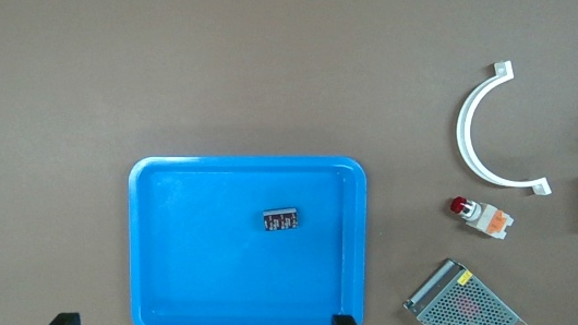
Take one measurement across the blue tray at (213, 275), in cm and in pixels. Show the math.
Physical size: about 33.3 cm
Opposite edges: (130, 248), (363, 248)
Size in the image = 363 - 130 = 233 px
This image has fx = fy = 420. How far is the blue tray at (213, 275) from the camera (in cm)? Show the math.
Depth = focal length * physical size / size in the image = 420 * 33.3 / 233 = 60.0 cm
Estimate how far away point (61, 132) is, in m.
0.622
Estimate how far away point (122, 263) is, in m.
0.632
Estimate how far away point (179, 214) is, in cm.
62.4
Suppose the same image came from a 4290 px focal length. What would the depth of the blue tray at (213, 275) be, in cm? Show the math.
Depth = focal length * physical size / size in the image = 4290 * 33.3 / 233 = 613.1 cm
